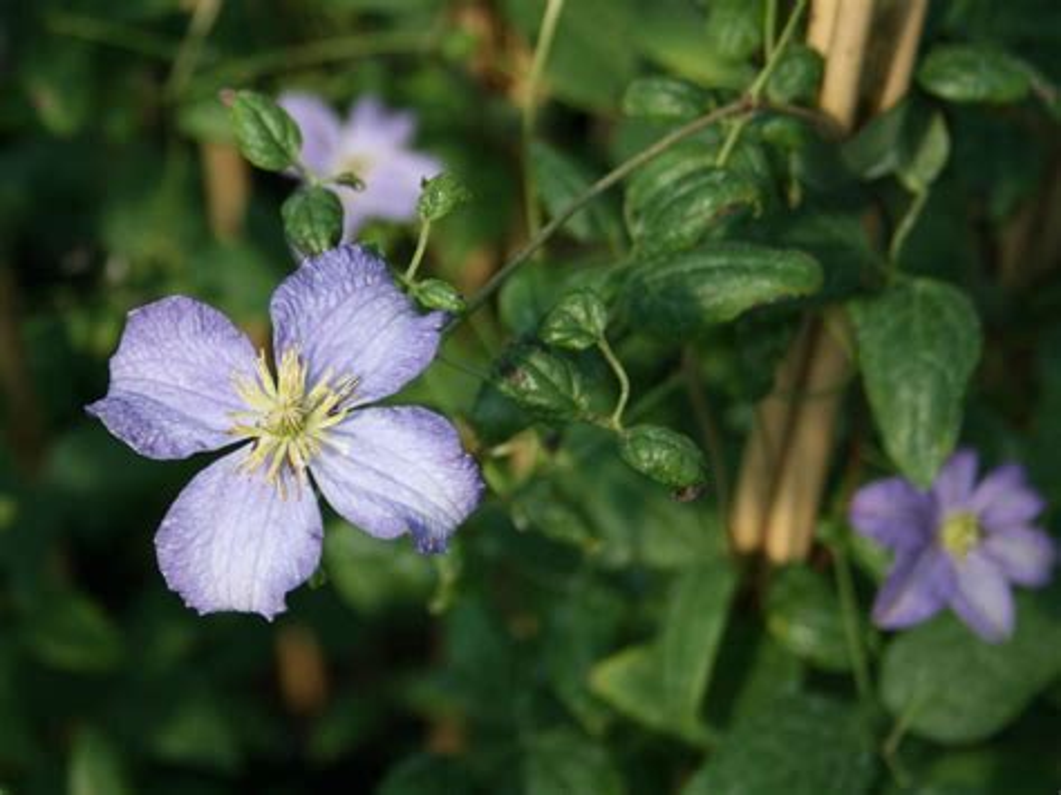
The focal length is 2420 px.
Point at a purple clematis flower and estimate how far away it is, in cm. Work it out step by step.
Location: (289, 431)
Edge pixels: (151, 457), (437, 345)
Size in pixels = sqrt((437 - 151)^2 + (457 - 345)^2) = 307 px
Actual size ≈ 5.4 cm
Depth = focal length * actual size / size in pixels = 2420 * 5.4 / 307 = 42.6 cm
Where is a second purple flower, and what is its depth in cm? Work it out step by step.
Location: (363, 157)
Edge pixels: (287, 92), (415, 204)
Size in pixels = sqrt((415 - 287)^2 + (204 - 92)^2) = 170 px
Actual size ≈ 4.6 cm
Depth = focal length * actual size / size in pixels = 2420 * 4.6 / 170 = 65.5 cm
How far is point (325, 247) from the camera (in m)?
0.424
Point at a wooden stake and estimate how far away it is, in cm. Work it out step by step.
Location: (809, 444)
Edge pixels: (782, 563), (838, 310)
Size in pixels = sqrt((838 - 782)^2 + (563 - 310)^2) = 259 px
Actual size ≈ 5.5 cm
Depth = focal length * actual size / size in pixels = 2420 * 5.5 / 259 = 51.4 cm
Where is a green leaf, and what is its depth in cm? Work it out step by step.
Location: (916, 368)
Edge pixels: (914, 278), (921, 484)
Size in pixels = sqrt((921 - 914)^2 + (484 - 278)^2) = 206 px
Actual size ≈ 3.9 cm
Depth = focal length * actual size / size in pixels = 2420 * 3.9 / 206 = 45.8 cm
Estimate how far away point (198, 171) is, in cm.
72.0
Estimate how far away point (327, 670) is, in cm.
75.8
